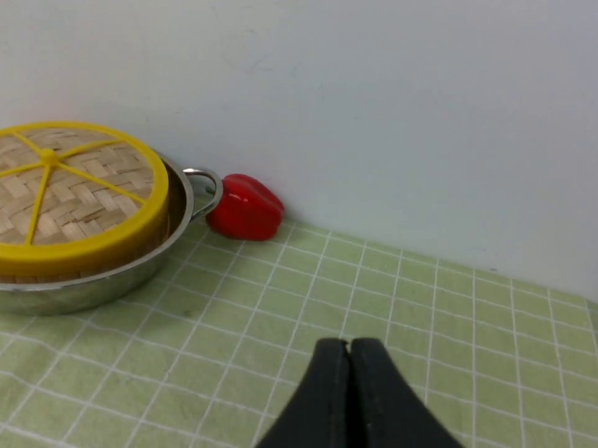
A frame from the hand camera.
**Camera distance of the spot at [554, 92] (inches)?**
22.6 in.

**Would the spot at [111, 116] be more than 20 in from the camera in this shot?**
Yes.

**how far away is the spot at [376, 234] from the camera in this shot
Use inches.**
28.8 in.

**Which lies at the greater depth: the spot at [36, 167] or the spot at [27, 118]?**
The spot at [27, 118].

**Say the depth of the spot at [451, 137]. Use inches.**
24.8 in.

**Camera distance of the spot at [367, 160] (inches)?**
26.5 in.

